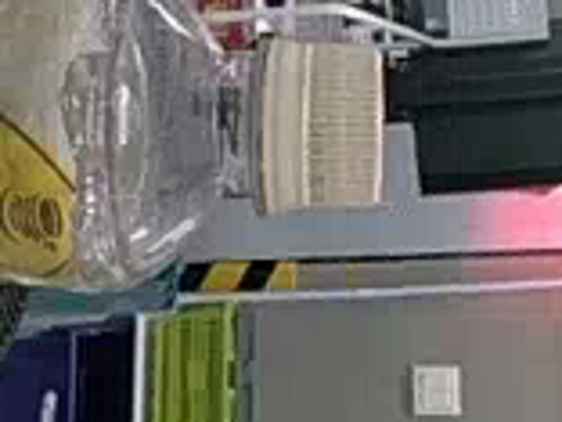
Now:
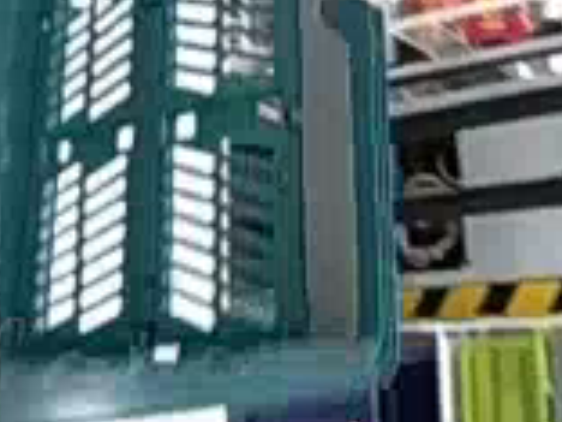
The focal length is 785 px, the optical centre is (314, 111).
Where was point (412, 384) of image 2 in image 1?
[113, 354]
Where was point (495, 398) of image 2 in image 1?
[184, 367]
